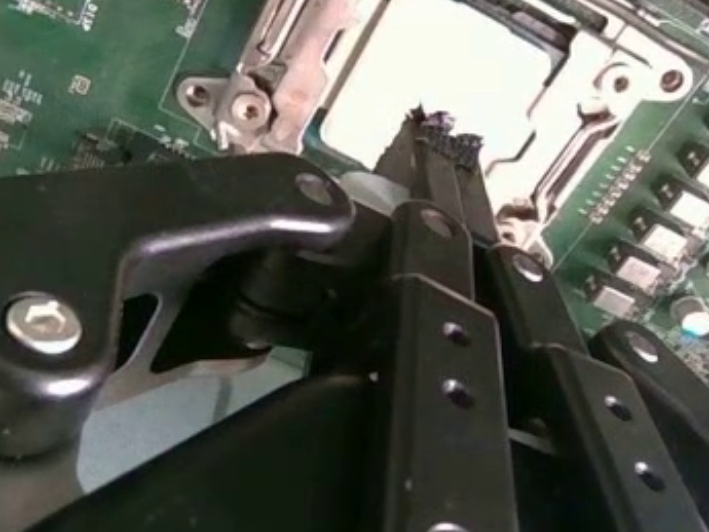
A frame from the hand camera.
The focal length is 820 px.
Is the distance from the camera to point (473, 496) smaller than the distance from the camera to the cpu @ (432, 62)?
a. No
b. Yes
b. Yes

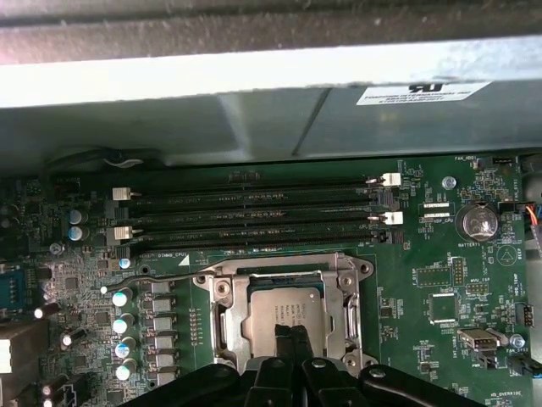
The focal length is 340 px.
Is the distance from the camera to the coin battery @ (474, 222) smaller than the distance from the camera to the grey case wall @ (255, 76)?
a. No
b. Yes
a. No

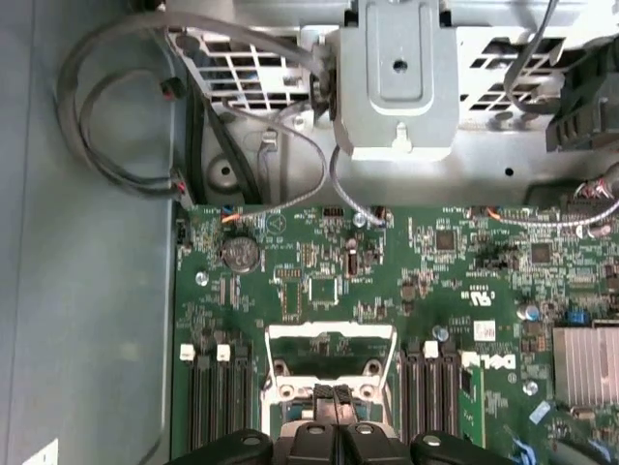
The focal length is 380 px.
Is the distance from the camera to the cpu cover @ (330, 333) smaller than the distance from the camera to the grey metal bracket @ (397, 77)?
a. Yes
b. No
b. No

